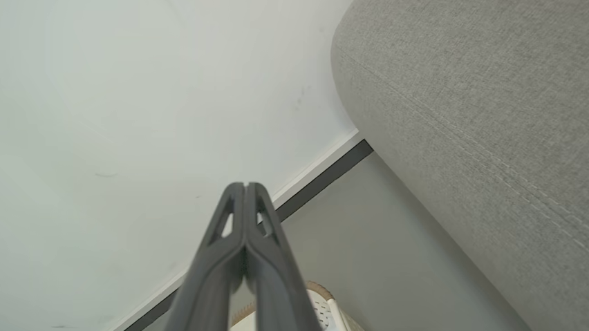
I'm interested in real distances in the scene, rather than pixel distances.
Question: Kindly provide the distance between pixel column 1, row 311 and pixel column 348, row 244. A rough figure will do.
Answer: 86 cm

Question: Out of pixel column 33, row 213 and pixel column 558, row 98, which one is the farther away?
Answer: pixel column 33, row 213

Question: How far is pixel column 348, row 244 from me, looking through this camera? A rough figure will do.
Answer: 65 cm

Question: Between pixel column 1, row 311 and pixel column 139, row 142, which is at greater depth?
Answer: pixel column 1, row 311

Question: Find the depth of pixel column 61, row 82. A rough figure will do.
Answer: 50 cm

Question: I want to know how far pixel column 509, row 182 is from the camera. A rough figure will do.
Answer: 21 cm

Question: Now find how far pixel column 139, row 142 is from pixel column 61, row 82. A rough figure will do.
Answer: 16 cm

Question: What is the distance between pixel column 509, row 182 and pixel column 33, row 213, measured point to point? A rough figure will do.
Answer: 77 cm

